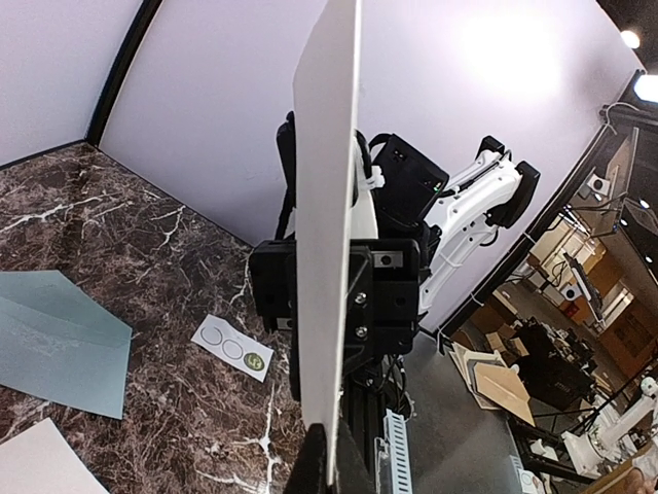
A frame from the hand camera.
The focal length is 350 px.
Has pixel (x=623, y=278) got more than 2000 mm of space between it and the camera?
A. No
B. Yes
B

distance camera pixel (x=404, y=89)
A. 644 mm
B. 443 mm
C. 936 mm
A

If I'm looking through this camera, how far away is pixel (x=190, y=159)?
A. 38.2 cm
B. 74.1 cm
B

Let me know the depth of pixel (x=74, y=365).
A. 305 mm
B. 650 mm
A

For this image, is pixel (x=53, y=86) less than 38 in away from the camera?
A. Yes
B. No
A

